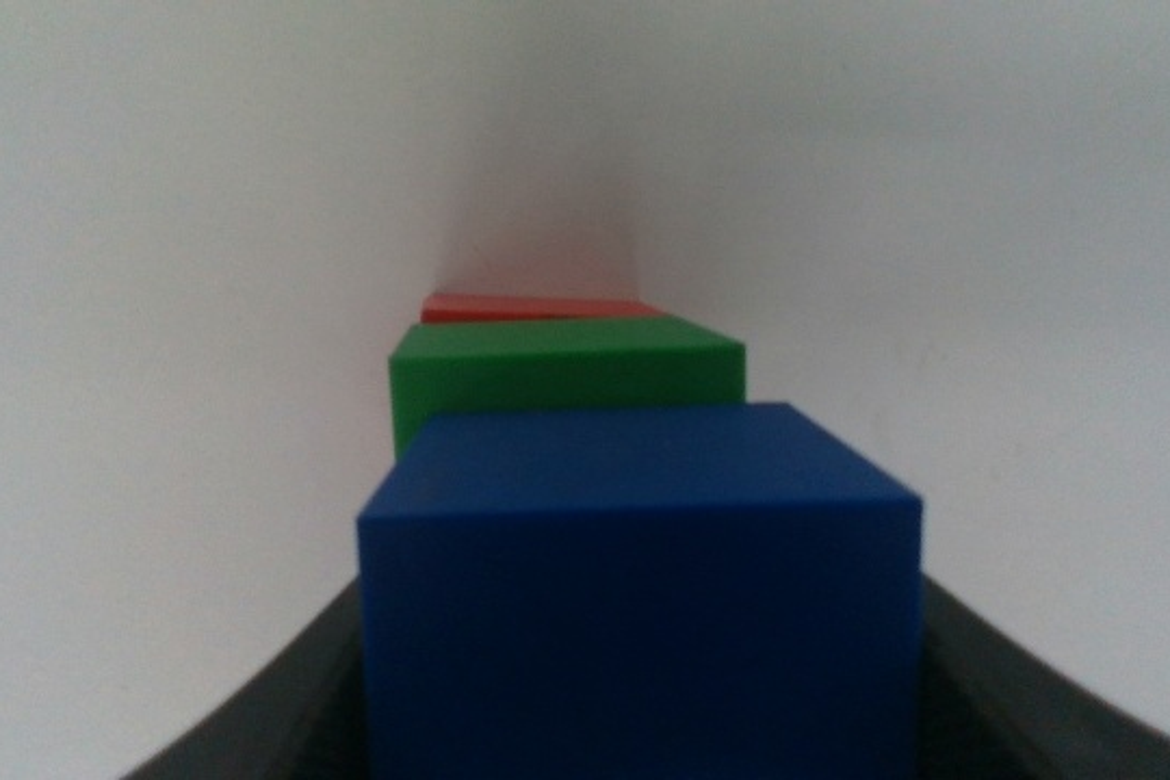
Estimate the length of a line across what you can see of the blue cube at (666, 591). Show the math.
Real size ≈ 5.3 cm
Edge pixels: (360, 591), (921, 591)
Apparent size = 921 − 360 = 561 px
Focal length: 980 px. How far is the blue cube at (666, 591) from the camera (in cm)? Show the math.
Distance from the camera = focal length × real size ÷ apparent size = 980 × 5.3 ÷ 561 = 9.3 cm
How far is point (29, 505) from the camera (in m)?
0.23
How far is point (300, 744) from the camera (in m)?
0.08
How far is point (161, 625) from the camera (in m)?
0.23
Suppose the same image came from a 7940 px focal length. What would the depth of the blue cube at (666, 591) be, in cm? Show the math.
Distance from the camera = focal length × real size ÷ apparent size = 7940 × 5.3 ÷ 561 = 75.0 cm
